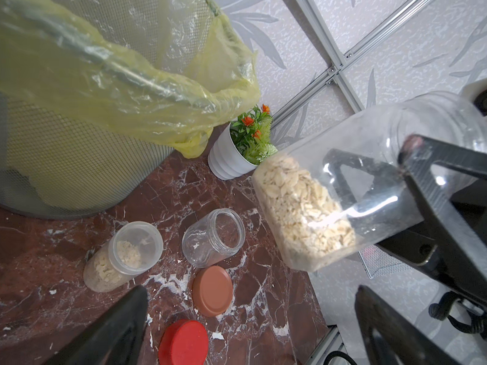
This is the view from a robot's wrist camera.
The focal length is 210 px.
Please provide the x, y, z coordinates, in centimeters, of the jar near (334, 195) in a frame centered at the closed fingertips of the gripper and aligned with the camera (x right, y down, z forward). (4.1, -4.4, 0.8)
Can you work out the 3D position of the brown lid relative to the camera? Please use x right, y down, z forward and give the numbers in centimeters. (-7.8, 18.5, 39.7)
